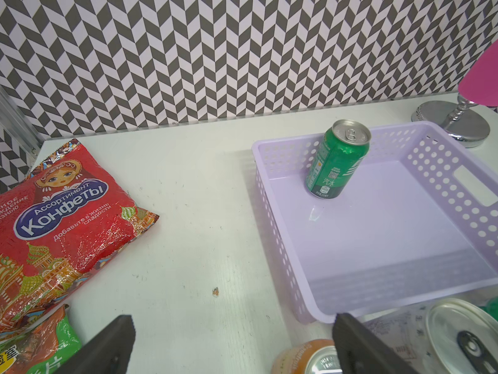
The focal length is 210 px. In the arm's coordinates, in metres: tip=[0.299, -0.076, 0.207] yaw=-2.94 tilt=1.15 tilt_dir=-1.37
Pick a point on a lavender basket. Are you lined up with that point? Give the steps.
Lavender basket: pixel (395, 244)
Where the gripper would land, going straight down: (224, 357)
Offset right in the picture: about 0.270 m
Offset up in the picture: about 0.137 m
Picture right, in the arm's axes = (cos(yaw), sin(yaw)) = (cos(-2.94), sin(-2.94)) = (-0.980, -0.200)
Picture up, in the arm's axes = (-sin(yaw), cos(yaw)) = (0.200, -0.980)
Move = offset right * picture right + offset up * picture up = 0.270 * (-0.980, -0.200) + 0.137 * (0.200, -0.980) = (-0.237, -0.188) m
New position = tip + move = (0.299, -0.076) + (-0.237, -0.188) = (0.062, -0.264) m
Length of the move = sqrt((-0.237)^2 + (-0.188)^2) = 0.303 m
Lined up (within 0.02 m)? 0.303 >= 0.02, so no
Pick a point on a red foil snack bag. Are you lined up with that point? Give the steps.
Red foil snack bag: pixel (38, 239)
Where the gripper would land, going straight down: (224, 357)
Offset right in the picture: about -0.263 m
Offset up in the picture: about 0.126 m
Picture right, in the arm's axes = (cos(yaw), sin(yaw)) = (cos(-2.94), sin(-2.94)) = (-0.980, -0.200)
Picture up, in the arm's axes = (-sin(yaw), cos(yaw)) = (0.200, -0.980)
Move = offset right * picture right + offset up * picture up = -0.263 * (-0.980, -0.200) + 0.126 * (0.200, -0.980) = (0.283, -0.071) m
New position = tip + move = (0.299, -0.076) + (0.283, -0.071) = (0.582, -0.147) m
Length of the move = sqrt(0.283^2 + (-0.071)^2) = 0.292 m
Lined up (within 0.02 m)? 0.292 >= 0.02, so no
